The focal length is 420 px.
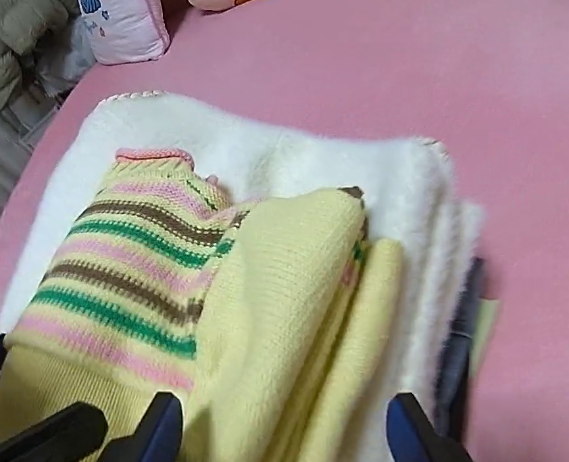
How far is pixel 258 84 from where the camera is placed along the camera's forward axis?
0.590 metres

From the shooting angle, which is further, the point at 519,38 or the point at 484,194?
the point at 519,38

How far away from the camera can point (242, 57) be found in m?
0.667

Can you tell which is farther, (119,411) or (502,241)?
(502,241)

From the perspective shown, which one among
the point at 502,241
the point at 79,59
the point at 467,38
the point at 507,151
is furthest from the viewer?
the point at 79,59

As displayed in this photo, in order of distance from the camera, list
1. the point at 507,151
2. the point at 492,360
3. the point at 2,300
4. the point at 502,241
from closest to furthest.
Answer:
1. the point at 492,360
2. the point at 502,241
3. the point at 507,151
4. the point at 2,300

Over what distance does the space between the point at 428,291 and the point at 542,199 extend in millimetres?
220

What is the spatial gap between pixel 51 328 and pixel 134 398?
0.049 m

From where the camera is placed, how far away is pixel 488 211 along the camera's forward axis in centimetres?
32.3

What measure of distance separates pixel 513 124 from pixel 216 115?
0.290 m

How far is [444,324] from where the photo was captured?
18.1cm

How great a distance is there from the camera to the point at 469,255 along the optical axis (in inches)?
8.08

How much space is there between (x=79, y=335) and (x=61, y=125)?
0.955 metres

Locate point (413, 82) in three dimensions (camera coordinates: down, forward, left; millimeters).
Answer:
(-183, 459, -154)

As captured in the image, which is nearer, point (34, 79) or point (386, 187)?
point (386, 187)

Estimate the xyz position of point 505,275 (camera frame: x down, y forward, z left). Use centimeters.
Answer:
(3.0, 28.6, -17.2)

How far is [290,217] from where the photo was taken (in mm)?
159

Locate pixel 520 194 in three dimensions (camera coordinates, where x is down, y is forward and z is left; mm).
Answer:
(-39, 320, -206)

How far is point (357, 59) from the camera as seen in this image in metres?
0.530

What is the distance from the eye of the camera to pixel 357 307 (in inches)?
5.65

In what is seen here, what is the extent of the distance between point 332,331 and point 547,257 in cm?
24.1

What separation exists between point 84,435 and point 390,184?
159 mm

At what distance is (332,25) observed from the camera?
2.030ft
